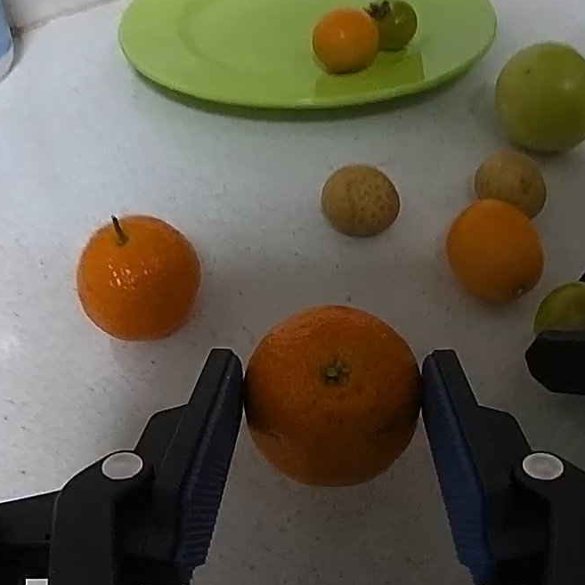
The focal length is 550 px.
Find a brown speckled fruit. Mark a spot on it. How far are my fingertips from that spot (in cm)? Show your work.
Where the fingertips would meet: at (329, 366), depth: about 13.1 cm
Brown speckled fruit: at (360, 196), depth: about 19.0 cm
Forward = object depth - fingertip depth = 19.0 - 13.1 = 5.9 cm
Right of the fingertips: about 1.0 cm
Down from the fingertips: about -4.5 cm
Distance = sqrt(forward^2 + right^2 + down^2) = sqrt(5.9^2 + 1.0^2 + (-4.5)^2) = 7.5 cm
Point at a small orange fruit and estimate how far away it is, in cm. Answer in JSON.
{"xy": [335, 381], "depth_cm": 10.7}
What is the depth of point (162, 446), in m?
0.086
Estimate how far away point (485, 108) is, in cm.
26.3
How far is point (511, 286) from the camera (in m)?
0.169
